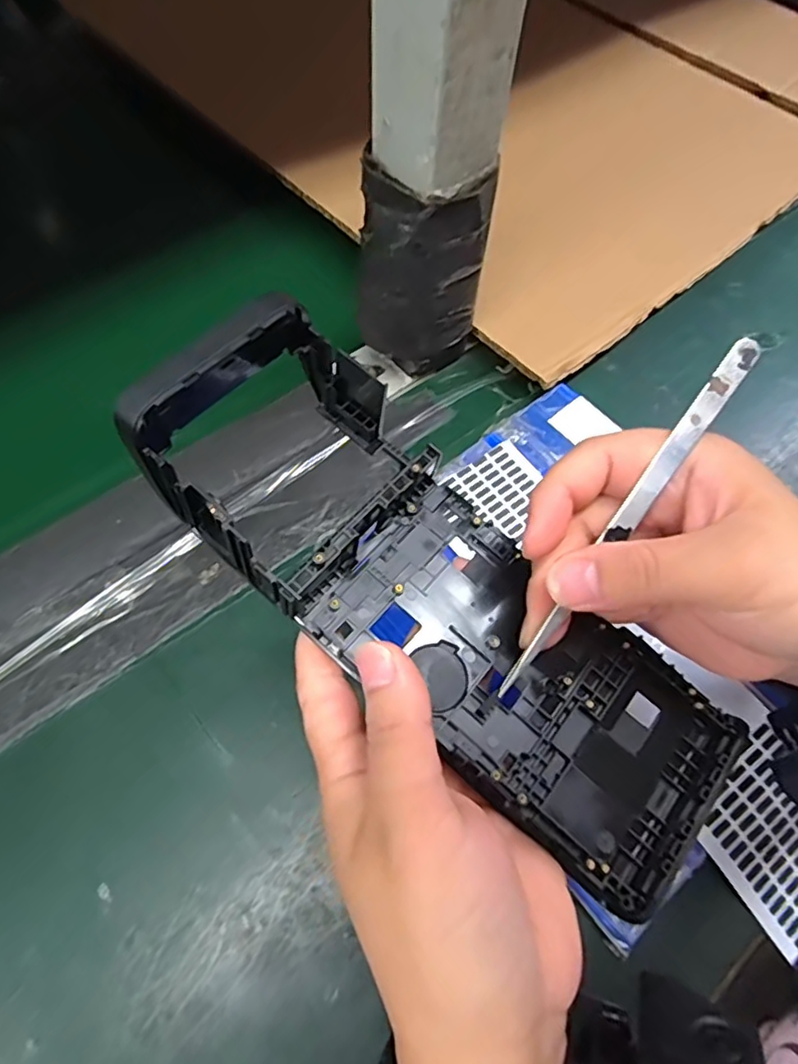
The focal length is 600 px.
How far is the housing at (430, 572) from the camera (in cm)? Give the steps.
Edge pixels: (178, 356), (693, 843)
Physical size across the view ≈ 23.7 cm
Size in the image = √((693 - 178)² + (843 - 356)²) = 709 px
Depth = focal length · physical size / size in the image = 600 · 23.7 / 709 = 20.1 cm
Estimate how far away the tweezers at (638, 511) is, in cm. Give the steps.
Edge pixels: (753, 339), (498, 696)
Physical size across the view ≈ 13.7 cm
Size in the image = √((753 - 498)² + (696 - 339)²) = 439 px
Depth = focal length · physical size / size in the image = 600 · 13.7 / 439 = 18.7 cm
